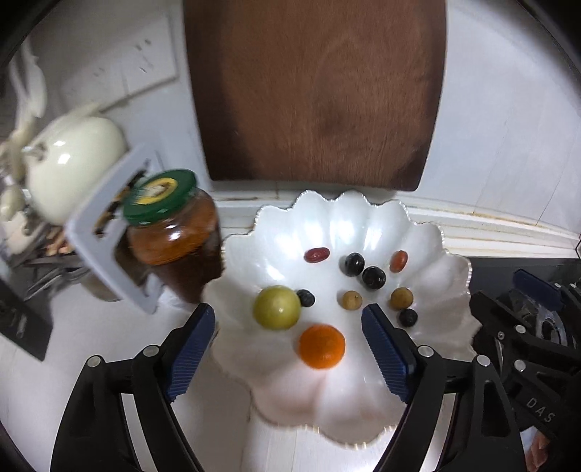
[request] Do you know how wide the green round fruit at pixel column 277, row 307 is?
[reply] roughly 4.9 centimeters
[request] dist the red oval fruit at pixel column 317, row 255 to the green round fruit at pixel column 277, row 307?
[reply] roughly 9.9 centimeters
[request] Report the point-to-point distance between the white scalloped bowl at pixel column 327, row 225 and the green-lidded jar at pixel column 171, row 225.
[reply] roughly 19.5 centimeters
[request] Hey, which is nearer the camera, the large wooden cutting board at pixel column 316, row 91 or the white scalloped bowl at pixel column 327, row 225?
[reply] the large wooden cutting board
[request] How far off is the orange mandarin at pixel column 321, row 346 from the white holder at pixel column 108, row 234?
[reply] roughly 23.4 centimeters
